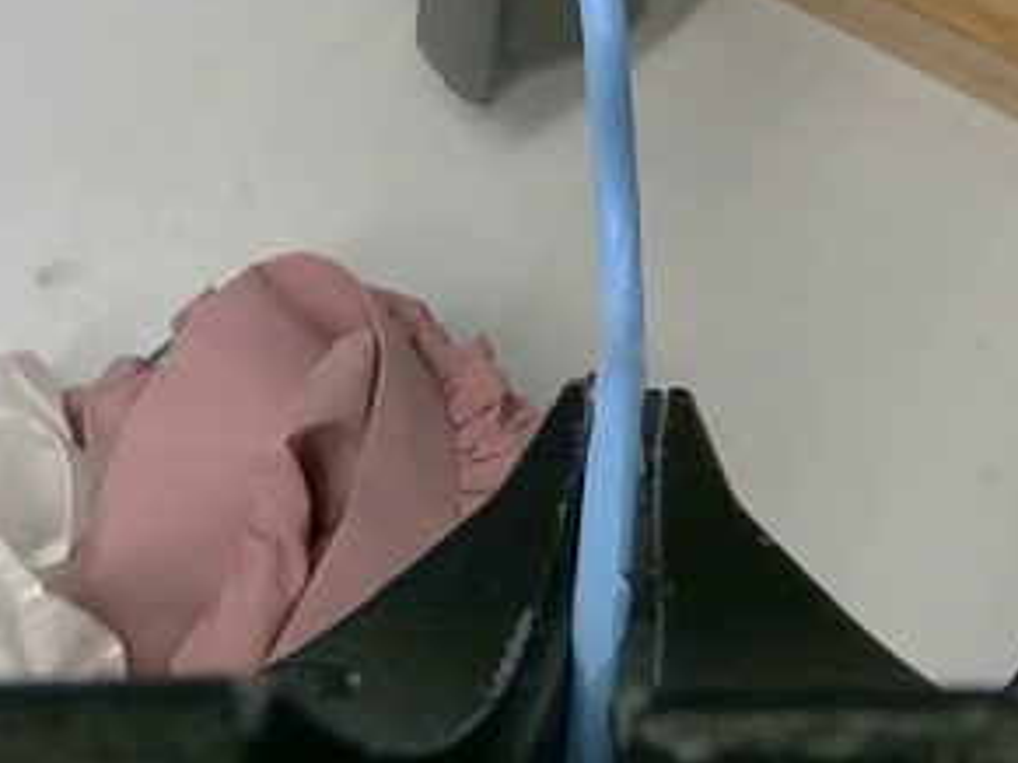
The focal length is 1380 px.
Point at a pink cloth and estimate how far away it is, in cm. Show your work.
Pixel: (313, 432)
Opposite edges: (79, 601), (440, 330)
Apparent size = sqrt((440 - 79)**2 + (601 - 330)**2) = 451 px
True size ~ 14.1 cm
Depth = focal length * true size / apparent size = 1380 * 14.1 / 451 = 43.1 cm
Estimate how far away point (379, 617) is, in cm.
8.6
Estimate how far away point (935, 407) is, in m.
0.605
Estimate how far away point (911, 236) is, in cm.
63.6
